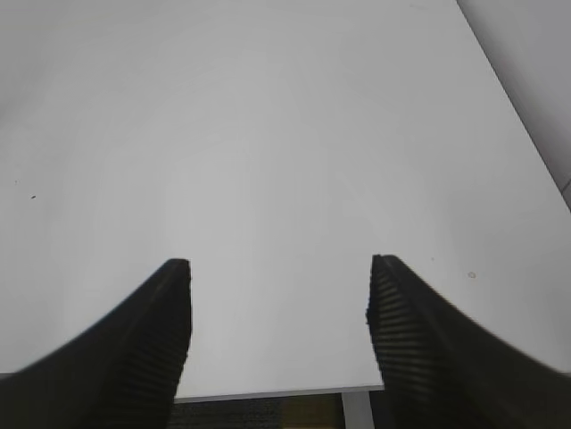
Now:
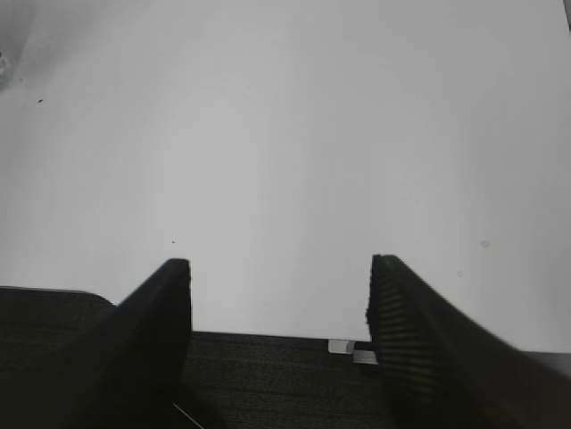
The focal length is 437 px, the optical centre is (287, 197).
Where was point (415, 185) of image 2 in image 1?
[394, 225]
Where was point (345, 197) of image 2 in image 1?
[329, 244]
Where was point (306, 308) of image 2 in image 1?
[306, 356]
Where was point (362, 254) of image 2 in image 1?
[355, 295]
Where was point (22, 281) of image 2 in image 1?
[8, 364]
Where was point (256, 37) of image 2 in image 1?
[229, 121]
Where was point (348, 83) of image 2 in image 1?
[317, 147]
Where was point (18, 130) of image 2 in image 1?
[8, 221]
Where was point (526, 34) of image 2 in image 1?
[466, 92]
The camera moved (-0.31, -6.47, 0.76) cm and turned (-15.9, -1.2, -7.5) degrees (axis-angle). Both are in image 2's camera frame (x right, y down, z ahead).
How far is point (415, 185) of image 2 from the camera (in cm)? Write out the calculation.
Match in image 1: (394, 225)
Lens distortion: small
With the camera's turn undone = (394, 225) rotated by (15.9, 1.2, 7.5) degrees = (409, 117)
Parallax in y = 117 - 185 = -68 px
Pixels from centre = 117 - 197 = -80 px
Depth = (focal length * move down - pixels from centre * move ahead) / parallax = (437 * (-6.47) - (-80) * 0.76) / (-68) = (-2827.39 - (-60.8)) / (-68) = -2766.59 / (-68) = 40.7 cm
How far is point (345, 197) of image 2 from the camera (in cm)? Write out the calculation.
Match in image 1: (329, 244)
Lens distortion: small
With the camera's turn undone = (329, 244) rotated by (15.9, 1.2, 7.5) degrees = (340, 128)
Parallax in y = 128 - 197 = -69 px
Pixels from centre = 128 - 197 = -69 px
Depth = (focal length * move down - pixels from centre * move ahead) / parallax = (437 * (-6.47) - (-69) * 0.76) / (-69) = (-2827.39 - (-52.44)) / (-69) = -2774.95 / (-69) = 40.2 cm
